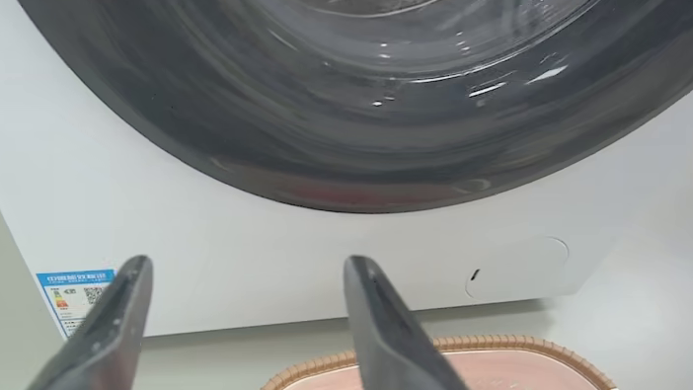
With the spot at pixel column 238, row 108 as zero, what's the depth of the spot at pixel column 22, row 318? (in metres) 0.192 m
Tell me the distance from the viewpoint to the spot at pixel column 525, row 5. (in metres) 0.368 m
In the actual world, the spot at pixel column 307, row 240 is how far from the spot at pixel column 372, row 114? (in metres) 0.150 m
